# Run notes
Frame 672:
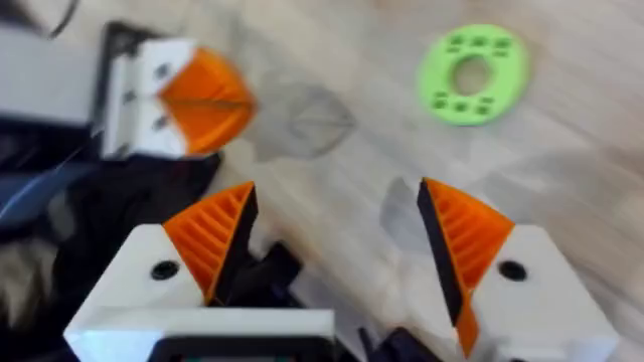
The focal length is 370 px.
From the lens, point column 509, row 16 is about thirty-three centimetres away.
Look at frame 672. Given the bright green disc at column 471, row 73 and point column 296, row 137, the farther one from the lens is point column 296, row 137.
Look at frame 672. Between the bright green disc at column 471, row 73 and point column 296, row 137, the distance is twenty centimetres.
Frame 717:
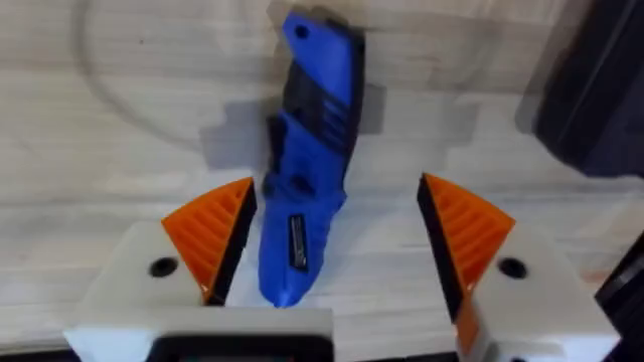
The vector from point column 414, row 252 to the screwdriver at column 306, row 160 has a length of seventeen centimetres.
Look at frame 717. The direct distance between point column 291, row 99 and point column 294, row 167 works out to four centimetres.
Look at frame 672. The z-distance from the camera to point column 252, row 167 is forty-seven centimetres.
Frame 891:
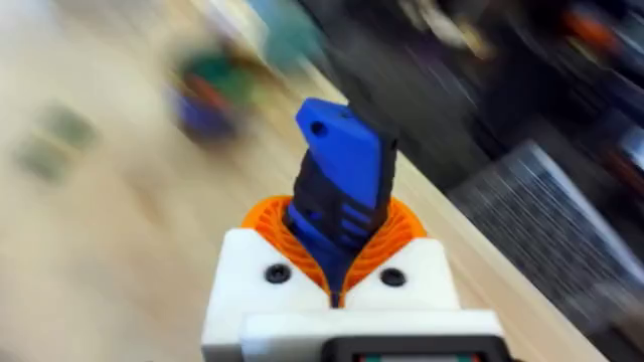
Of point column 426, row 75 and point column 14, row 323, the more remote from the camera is point column 426, row 75.
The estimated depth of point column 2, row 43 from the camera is fifty-four centimetres.
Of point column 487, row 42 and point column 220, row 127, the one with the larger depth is point column 487, row 42.
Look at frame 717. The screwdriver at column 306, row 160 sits twenty-one centimetres from the camera.
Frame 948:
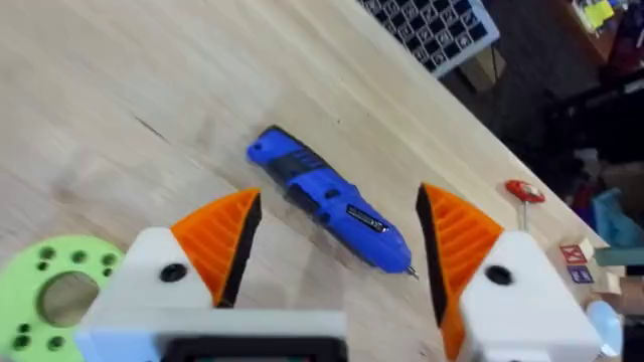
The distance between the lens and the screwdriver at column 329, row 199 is thirty-six centimetres.
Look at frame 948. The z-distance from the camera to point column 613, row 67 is two hundred eighty centimetres.
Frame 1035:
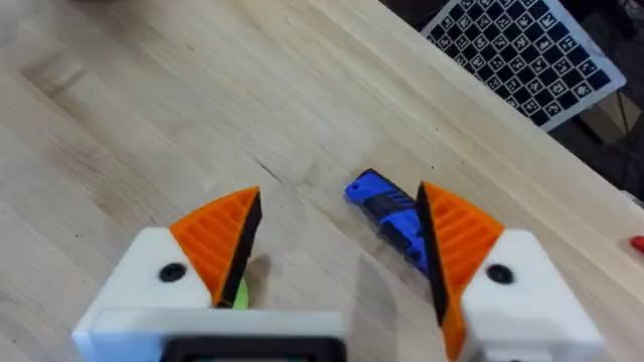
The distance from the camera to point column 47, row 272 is thirty-two centimetres.
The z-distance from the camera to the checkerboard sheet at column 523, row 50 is one hundred twenty-eight centimetres.
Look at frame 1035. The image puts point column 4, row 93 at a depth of thirty-six centimetres.
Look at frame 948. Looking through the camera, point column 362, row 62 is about forty-seven centimetres away.
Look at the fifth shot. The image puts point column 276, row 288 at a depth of thirty-six centimetres.
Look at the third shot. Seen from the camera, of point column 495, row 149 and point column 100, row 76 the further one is point column 495, row 149.
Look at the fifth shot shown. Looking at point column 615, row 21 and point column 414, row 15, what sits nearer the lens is point column 414, row 15.
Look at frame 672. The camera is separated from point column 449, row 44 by thirty-three centimetres.
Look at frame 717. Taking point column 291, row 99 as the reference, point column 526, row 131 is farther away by eight centimetres.
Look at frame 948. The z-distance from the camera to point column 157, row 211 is thirty-two centimetres.
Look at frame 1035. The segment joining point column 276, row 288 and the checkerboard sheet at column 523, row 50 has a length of one hundred thirty centimetres.
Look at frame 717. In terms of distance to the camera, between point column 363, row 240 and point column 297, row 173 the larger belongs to point column 363, row 240.
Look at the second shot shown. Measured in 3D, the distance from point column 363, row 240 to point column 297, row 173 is twelve centimetres.
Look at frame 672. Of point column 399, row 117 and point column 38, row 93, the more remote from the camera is point column 399, row 117.
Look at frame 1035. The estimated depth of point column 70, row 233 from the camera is thirty-three centimetres.
